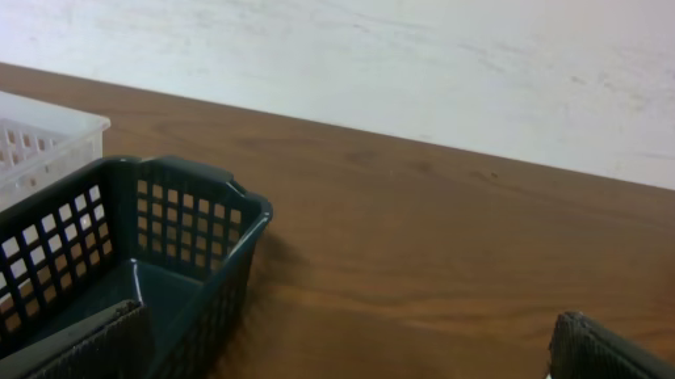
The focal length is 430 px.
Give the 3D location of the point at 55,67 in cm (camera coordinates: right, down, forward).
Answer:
(-39.0, -16.9, 59.3)

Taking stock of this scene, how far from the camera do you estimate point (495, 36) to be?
1.709 ft

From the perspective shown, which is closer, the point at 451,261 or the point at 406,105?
the point at 451,261

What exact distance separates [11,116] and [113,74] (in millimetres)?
293

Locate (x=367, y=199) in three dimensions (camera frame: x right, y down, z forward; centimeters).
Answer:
(3.2, 1.1, 46.3)

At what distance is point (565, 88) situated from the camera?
550mm

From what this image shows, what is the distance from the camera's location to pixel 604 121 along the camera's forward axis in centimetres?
57.1

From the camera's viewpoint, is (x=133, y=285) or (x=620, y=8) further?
(x=620, y=8)

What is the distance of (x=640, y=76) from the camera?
1.756 ft

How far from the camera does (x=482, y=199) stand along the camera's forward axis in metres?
0.503

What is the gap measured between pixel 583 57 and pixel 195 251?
51.4 cm

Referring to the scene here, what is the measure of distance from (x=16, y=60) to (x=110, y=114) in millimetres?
201

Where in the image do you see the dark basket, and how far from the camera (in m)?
(104, 283), 0.309 m

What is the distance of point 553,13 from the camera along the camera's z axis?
50.3 centimetres

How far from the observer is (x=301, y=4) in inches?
20.20

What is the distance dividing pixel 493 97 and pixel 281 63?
284 millimetres

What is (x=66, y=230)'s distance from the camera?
0.957 ft

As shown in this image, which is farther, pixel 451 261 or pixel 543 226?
pixel 543 226
